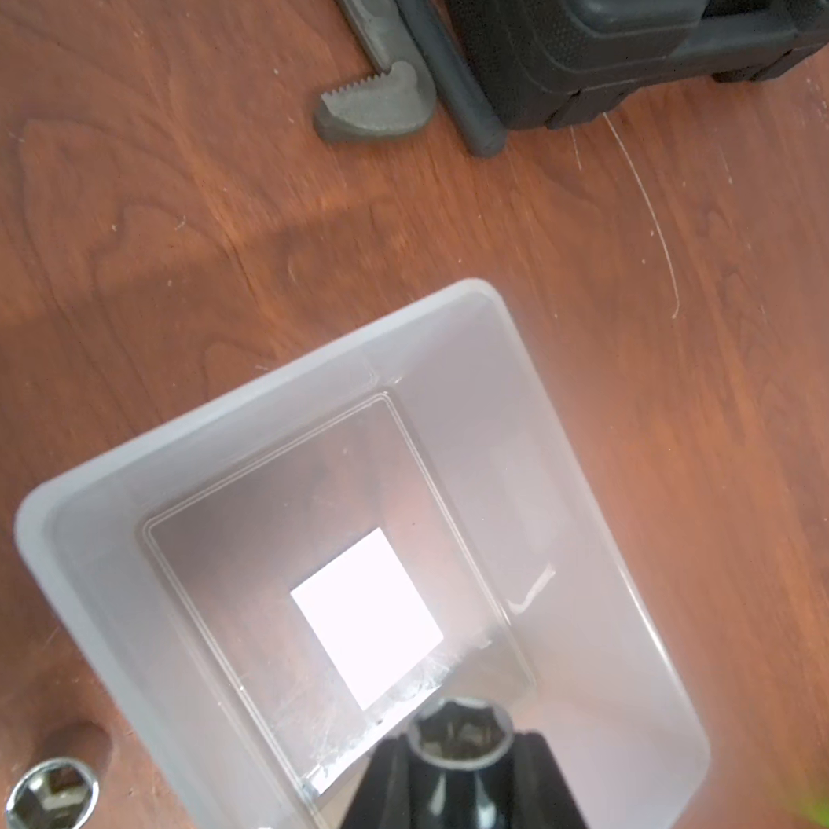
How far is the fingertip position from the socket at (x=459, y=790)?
16 mm.

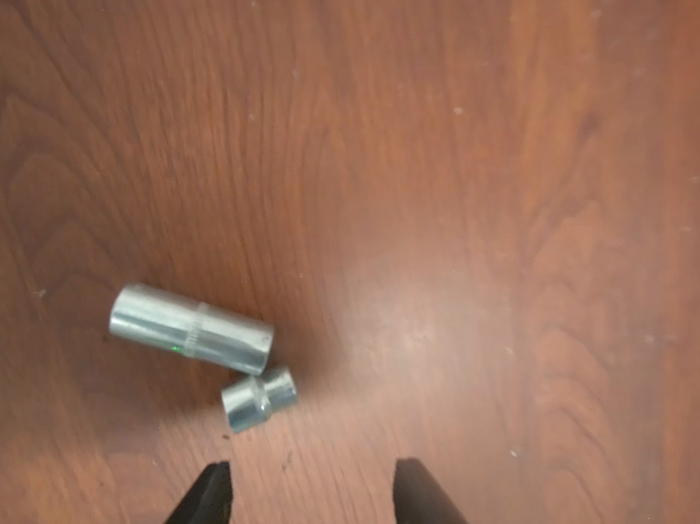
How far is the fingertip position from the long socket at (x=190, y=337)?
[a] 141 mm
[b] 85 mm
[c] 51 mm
[c]

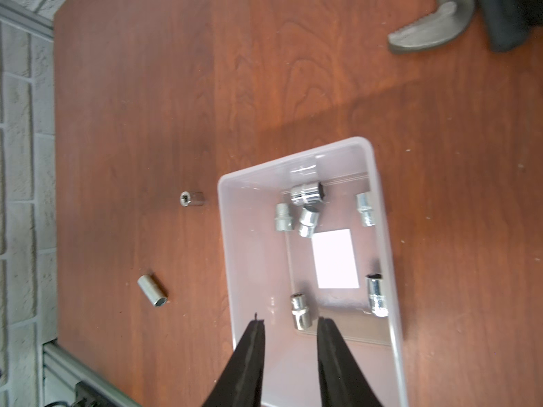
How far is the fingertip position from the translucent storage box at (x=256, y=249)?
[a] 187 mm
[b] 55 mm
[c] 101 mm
[c]

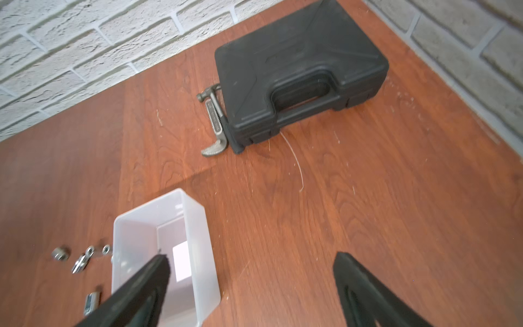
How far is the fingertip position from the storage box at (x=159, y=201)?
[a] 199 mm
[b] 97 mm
[a]

